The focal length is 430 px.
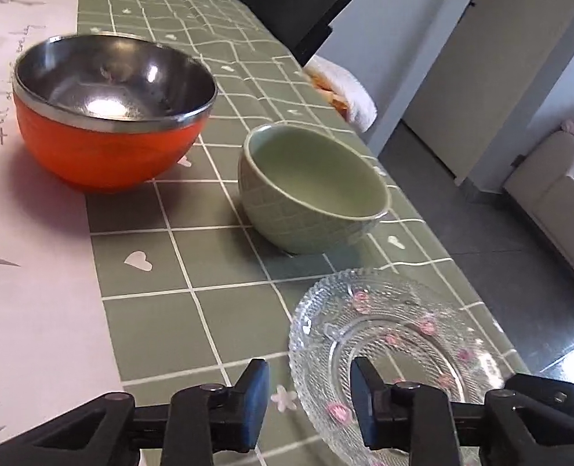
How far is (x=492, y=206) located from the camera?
248.4cm

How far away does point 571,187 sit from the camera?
2048mm

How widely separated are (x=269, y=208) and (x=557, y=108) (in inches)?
100.07

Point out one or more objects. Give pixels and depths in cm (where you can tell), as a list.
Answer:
- orange bowl (113, 109)
- green bowl (312, 188): 31.1 cm

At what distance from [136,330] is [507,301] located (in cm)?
192.8

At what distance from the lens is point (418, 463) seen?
64mm

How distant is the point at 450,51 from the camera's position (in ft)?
8.01

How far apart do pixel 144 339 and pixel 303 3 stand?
0.64 metres

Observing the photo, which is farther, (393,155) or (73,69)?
(393,155)

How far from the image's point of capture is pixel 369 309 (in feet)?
0.87

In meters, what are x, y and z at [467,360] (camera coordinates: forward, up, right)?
(0.262, -0.084, 0.120)

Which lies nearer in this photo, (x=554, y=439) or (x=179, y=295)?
(x=554, y=439)

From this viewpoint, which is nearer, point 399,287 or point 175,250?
point 175,250

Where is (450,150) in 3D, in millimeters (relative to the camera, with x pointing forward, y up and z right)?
(2535, 525, 1009)

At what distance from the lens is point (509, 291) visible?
6.050 ft

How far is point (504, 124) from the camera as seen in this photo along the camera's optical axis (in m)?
2.17

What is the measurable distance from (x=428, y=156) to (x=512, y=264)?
0.93 metres

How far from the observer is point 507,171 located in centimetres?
239.6
